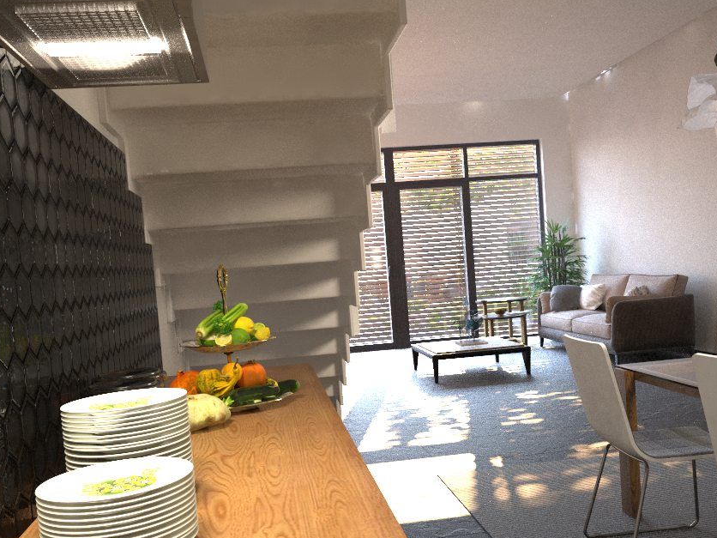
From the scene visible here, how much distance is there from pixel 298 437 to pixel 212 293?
188 cm

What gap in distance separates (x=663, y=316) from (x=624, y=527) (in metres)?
4.99

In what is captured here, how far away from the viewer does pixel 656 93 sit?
886cm

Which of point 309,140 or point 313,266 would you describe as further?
point 313,266

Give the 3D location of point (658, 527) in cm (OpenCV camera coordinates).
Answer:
(134, 116, 334)

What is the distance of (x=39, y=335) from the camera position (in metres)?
1.42

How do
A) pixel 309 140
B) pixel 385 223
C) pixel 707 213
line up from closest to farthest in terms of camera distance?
1. pixel 309 140
2. pixel 707 213
3. pixel 385 223

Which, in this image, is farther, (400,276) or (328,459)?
(400,276)

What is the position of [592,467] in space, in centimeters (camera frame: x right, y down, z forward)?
(136, 115, 434)

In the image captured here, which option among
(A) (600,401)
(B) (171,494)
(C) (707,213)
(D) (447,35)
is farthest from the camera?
(C) (707,213)

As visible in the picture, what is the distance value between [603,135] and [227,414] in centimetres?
929

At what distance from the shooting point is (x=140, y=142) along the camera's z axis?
8.72ft

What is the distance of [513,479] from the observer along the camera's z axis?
4.22 meters

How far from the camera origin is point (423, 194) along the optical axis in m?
11.2

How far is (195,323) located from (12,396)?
261 centimetres

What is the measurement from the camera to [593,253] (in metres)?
10.7

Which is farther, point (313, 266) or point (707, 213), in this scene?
point (707, 213)

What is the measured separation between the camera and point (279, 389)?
7.32 ft

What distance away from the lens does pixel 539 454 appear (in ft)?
15.5

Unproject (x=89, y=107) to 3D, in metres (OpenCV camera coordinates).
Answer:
(-0.76, -0.45, 2.18)

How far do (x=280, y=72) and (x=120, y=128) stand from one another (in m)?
0.57

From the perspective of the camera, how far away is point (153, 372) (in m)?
1.76

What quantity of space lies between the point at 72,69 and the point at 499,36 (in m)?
6.73
